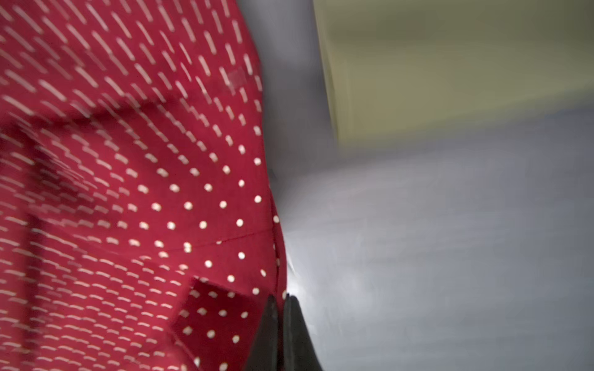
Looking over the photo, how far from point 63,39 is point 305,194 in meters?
0.17

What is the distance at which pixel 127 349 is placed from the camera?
0.548 feet

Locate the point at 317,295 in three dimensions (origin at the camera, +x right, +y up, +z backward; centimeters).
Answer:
(2.6, -8.1, -16.6)

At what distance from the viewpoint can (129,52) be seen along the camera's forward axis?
0.401 feet

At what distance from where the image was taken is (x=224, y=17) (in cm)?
12.1

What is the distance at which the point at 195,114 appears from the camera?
0.436ft

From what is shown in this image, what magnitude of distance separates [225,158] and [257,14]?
3.53 inches

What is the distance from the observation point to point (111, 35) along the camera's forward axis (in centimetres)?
12.0

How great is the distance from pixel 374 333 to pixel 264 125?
17.5cm

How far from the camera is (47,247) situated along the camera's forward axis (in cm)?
14.8

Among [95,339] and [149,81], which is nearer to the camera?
[149,81]

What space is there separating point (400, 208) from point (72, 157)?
21.2 cm

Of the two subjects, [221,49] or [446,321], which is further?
[446,321]

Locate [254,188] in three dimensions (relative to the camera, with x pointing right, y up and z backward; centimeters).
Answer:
(-1.9, -0.1, -13.5)

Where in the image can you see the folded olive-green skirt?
[450, 64]

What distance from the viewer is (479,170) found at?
0.461ft

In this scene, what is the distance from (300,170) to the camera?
15.0 cm
